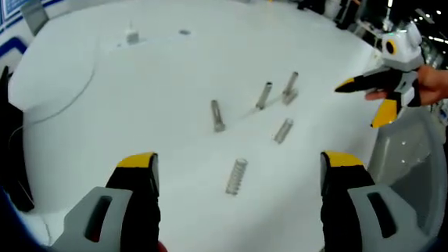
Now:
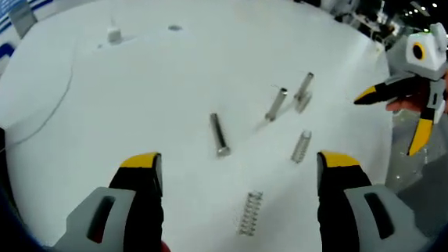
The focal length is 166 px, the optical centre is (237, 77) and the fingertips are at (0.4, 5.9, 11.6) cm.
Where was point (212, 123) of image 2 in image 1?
[212, 106]
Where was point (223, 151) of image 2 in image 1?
[219, 127]
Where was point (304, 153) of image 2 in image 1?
[285, 135]
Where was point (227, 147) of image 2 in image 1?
[223, 124]
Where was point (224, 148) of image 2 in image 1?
[220, 124]
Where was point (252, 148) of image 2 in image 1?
[242, 128]
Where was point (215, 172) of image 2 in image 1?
[212, 143]
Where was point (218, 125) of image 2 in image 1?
[217, 109]
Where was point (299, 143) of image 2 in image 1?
[282, 128]
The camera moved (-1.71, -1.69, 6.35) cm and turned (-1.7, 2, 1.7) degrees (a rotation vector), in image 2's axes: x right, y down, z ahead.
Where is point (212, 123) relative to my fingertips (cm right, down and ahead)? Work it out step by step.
Same point in image 1: (212, 106)
Lens distortion: small
Corrected for the turn = (212, 106) rotated by (1.7, -2, -1.7) degrees = (207, 102)
Parallax in y = 102 - 123 = -21 px
Pixels from centre = 102 - 77 = 25 px
Depth = (focal length × move down - pixels from centre × move ahead) / parallax = (166 × (-1.69) - 25 × 6.35) / (-21) = (-280.54 - 158.75) / (-21) = -439.29 / (-21) = 20.9 cm
Right of the camera ≈ -3.3 cm
Down from the camera ≈ 6.0 cm
From the fingertips = (right, down, depth) - fingertips = (-3.3, 6.0, 20.9) - (0.4, 5.9, 11.6) = (-3.7, 0.1, 9.3) cm
Between the fingers? no
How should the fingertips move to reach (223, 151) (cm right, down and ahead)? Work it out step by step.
Same point in image 1: (219, 127)
Lens distortion: too large to triangulate
Depth ≈ 18.0 cm
Right of the camera ≈ -1.7 cm
Down from the camera ≈ 8.7 cm
From the fingertips = (right, down, depth) - fingertips = (-1.7, 8.7, 18.0) - (0.4, 5.9, 11.6) = (-2.1, 2.8, 6.4) cm
Between the fingers? no
